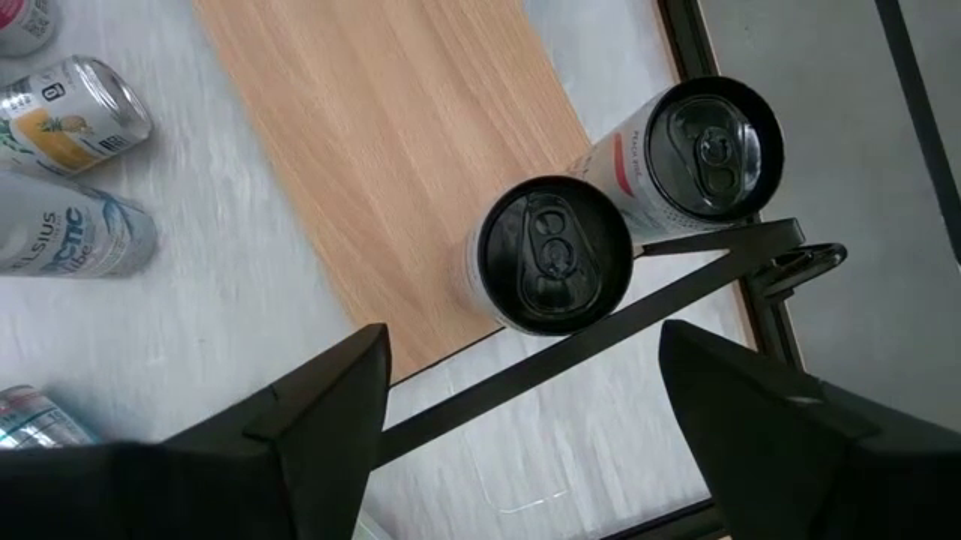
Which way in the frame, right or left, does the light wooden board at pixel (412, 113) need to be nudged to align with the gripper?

right

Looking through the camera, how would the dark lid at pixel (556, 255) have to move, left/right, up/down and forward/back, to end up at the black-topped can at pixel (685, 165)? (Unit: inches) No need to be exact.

right: 2 inches / up: 1 inch / forward: 0 inches

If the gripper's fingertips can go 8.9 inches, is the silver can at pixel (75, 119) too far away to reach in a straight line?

yes

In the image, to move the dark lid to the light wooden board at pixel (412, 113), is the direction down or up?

up

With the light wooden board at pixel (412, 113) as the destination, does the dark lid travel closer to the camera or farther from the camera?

farther

